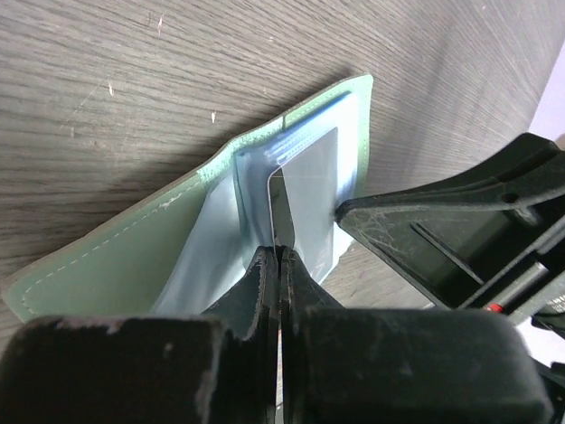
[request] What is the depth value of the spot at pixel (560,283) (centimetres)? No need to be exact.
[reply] about 17 cm
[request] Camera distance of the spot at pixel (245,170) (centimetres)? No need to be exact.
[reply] about 13 cm
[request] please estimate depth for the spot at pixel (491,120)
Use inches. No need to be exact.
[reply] about 15 in
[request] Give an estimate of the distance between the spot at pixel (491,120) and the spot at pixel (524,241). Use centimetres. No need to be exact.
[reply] about 26 cm
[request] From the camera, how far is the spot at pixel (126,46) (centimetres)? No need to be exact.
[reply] about 9 cm
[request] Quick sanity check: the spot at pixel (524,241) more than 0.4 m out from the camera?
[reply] no
